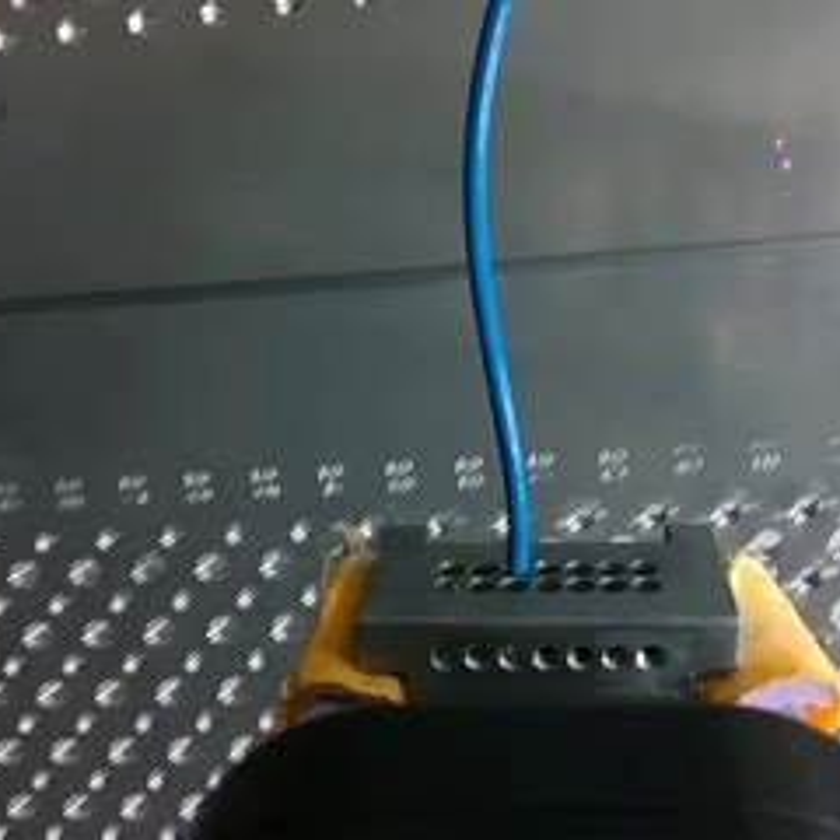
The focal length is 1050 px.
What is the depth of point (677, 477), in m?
0.282
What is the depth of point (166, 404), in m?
0.297
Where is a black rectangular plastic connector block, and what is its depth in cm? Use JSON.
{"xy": [610, 628], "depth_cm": 11.0}
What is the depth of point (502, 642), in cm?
11.0
